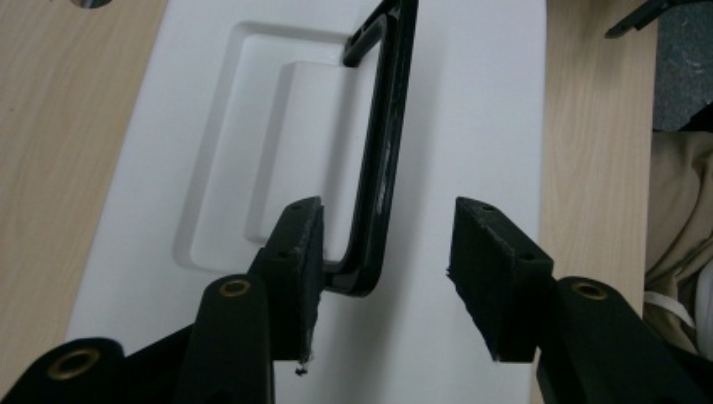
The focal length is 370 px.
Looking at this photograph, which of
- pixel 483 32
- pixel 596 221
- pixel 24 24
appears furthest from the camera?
pixel 24 24

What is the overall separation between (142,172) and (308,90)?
0.267 ft

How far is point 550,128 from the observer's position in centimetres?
31.1

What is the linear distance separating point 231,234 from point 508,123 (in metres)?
0.130

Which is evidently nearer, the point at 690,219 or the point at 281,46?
the point at 281,46

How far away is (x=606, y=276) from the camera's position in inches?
11.21

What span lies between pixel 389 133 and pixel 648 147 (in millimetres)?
323

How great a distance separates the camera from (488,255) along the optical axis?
80 millimetres

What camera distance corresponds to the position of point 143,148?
160mm

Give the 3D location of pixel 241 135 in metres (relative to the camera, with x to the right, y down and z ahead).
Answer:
(-0.053, -0.031, 0.166)

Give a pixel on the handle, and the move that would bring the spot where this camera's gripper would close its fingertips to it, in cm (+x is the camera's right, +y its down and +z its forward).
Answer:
(382, 159), offset (-0.3, -1.8, -2.1)

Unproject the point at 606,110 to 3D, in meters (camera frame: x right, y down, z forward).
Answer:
(0.217, -0.080, 0.315)

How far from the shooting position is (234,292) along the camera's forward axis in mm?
66

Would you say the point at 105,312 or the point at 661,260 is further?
the point at 661,260

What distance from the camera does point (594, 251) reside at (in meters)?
0.289

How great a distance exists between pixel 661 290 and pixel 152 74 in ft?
1.636

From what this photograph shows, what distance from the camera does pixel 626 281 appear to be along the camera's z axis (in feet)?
0.932

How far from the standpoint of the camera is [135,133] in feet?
0.528
